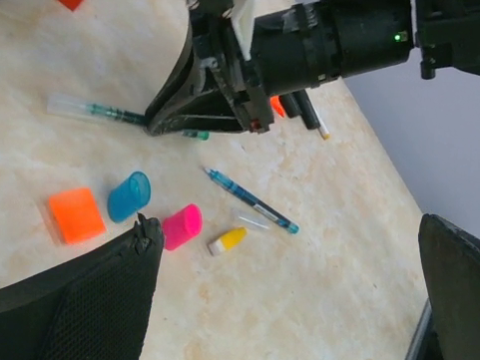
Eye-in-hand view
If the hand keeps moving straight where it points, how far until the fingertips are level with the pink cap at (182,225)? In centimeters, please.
8.7

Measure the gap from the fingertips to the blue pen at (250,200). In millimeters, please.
267

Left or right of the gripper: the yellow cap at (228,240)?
left

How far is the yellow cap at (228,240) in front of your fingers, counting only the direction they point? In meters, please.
0.104

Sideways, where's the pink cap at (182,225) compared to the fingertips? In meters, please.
left by 0.080

